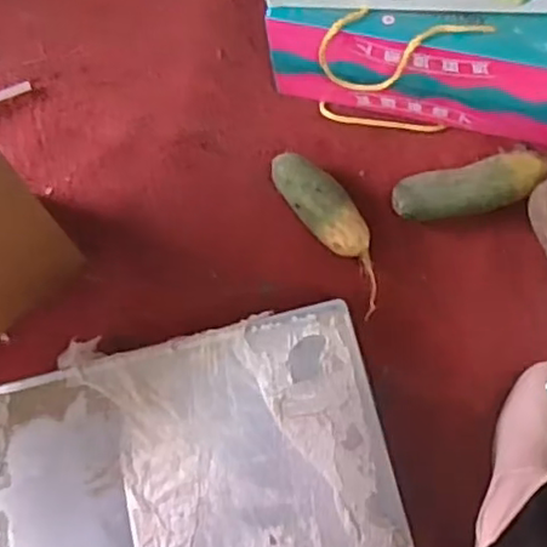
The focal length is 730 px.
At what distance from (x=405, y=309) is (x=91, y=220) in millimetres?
366

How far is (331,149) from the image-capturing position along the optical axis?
841 mm

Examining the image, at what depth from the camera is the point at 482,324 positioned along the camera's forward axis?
754 millimetres

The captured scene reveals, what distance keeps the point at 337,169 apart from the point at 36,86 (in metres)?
0.400

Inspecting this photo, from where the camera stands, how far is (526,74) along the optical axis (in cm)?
71.0

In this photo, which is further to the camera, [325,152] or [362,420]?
[325,152]

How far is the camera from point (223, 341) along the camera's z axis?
2.188ft

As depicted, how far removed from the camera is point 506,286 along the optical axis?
2.486 ft

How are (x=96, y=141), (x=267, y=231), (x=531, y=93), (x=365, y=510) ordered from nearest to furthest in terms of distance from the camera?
(x=365, y=510) < (x=531, y=93) < (x=267, y=231) < (x=96, y=141)

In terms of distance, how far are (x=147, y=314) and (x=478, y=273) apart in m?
0.358

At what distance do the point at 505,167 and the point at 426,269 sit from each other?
138 millimetres

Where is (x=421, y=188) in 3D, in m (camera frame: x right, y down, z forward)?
(0.159, -0.091, 0.765)

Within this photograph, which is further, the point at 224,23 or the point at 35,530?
the point at 224,23

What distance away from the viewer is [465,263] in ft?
2.553

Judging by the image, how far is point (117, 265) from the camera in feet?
2.676

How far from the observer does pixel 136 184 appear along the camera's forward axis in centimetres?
85.3

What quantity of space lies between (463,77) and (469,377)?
0.312 m

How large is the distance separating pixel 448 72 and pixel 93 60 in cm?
46.5

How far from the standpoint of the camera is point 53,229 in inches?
29.82

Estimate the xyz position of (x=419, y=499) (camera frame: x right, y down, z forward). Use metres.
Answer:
(0.143, 0.219, 0.714)

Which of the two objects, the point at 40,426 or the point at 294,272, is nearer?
the point at 40,426

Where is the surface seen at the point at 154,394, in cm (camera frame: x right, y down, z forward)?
(-10.2, 10.5, 65.9)

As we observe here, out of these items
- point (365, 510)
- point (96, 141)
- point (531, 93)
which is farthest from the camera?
point (96, 141)
